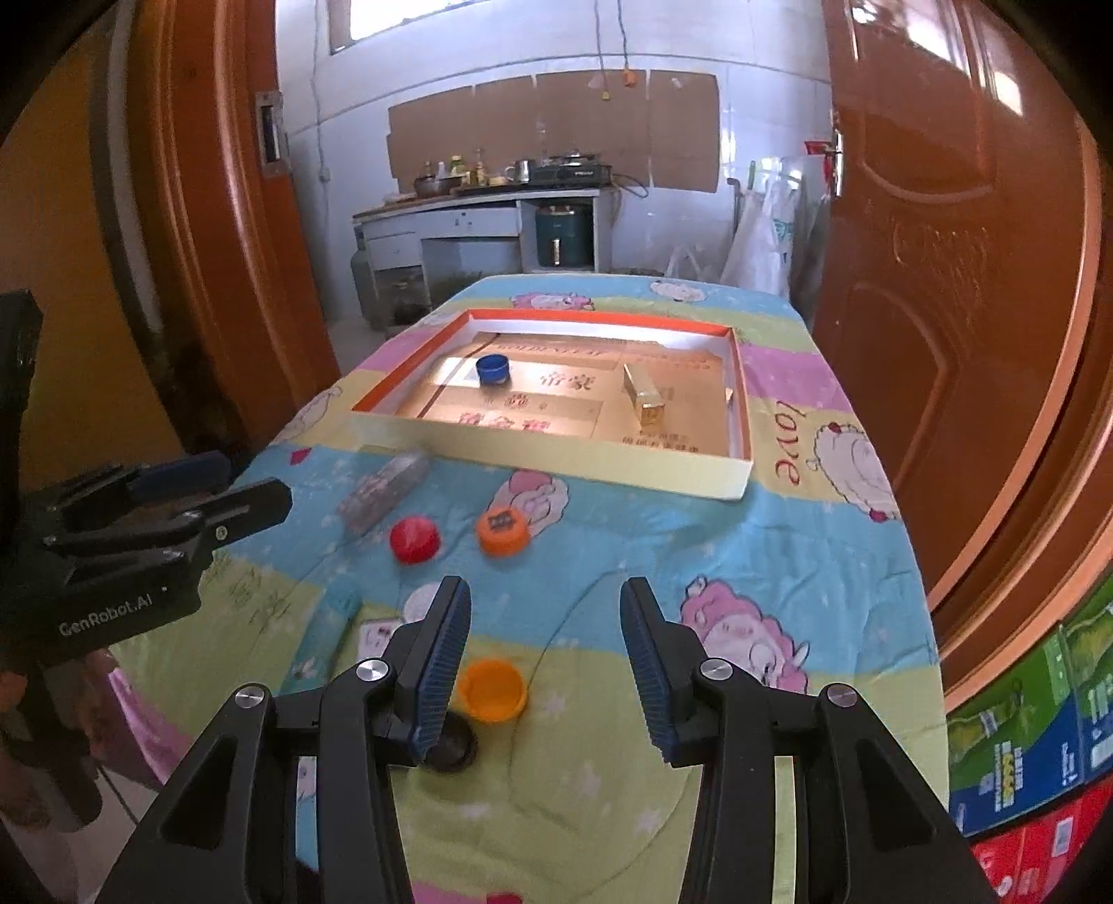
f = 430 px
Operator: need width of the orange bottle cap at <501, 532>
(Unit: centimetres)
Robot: 2.9
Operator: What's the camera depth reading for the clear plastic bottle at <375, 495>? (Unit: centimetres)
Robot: 26.7
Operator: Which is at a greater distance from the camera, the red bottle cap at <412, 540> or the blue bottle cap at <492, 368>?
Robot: blue bottle cap
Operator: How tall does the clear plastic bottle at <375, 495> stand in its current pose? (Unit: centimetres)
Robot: 1.6
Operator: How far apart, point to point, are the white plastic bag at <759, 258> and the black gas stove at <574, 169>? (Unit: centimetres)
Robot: 79.9
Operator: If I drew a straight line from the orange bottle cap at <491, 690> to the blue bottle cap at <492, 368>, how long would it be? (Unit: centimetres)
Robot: 29.0
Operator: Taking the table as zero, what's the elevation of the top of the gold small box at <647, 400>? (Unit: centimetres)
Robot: 2.4
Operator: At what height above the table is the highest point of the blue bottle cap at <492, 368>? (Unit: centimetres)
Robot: 2.0
